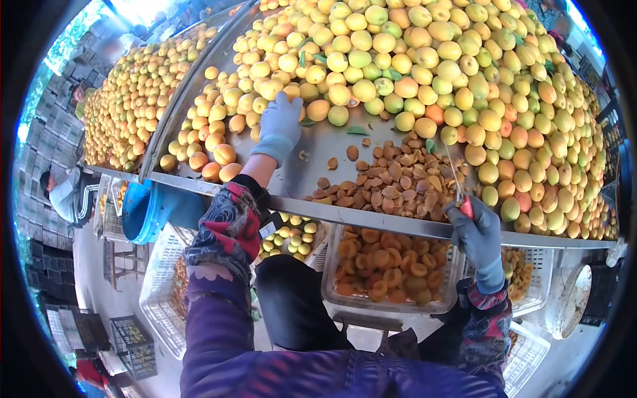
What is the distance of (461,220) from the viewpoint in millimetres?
217

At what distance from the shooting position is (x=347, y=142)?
43.4 centimetres

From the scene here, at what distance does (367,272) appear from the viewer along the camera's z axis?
503mm

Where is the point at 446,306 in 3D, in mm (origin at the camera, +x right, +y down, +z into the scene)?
(324, 300, 398)

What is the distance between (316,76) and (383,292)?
0.533 m

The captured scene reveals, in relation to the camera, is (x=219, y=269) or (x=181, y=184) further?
(x=181, y=184)

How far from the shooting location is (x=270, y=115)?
350 millimetres

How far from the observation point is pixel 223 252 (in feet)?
0.739

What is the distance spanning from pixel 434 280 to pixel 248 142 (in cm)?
60.2

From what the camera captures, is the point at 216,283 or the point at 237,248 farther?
the point at 237,248

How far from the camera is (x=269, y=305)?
311 mm

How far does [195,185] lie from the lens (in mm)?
395

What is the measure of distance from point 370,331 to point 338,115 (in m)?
0.732

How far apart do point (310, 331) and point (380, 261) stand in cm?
25.9

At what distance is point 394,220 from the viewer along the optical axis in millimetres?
307

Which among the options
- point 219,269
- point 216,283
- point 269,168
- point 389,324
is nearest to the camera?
point 216,283

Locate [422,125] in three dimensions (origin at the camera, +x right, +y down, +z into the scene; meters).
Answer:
(0.203, -0.135, 0.362)

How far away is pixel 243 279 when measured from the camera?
251mm

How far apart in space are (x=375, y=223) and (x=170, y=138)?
2.088 feet

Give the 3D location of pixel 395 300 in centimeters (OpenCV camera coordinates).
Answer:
(19.0, 28.2, 45.4)

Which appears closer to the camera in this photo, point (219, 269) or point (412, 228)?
point (219, 269)

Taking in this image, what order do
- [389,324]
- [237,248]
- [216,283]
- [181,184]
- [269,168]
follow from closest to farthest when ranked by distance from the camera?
[216,283]
[237,248]
[269,168]
[181,184]
[389,324]

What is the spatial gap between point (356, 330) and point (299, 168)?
0.619 metres
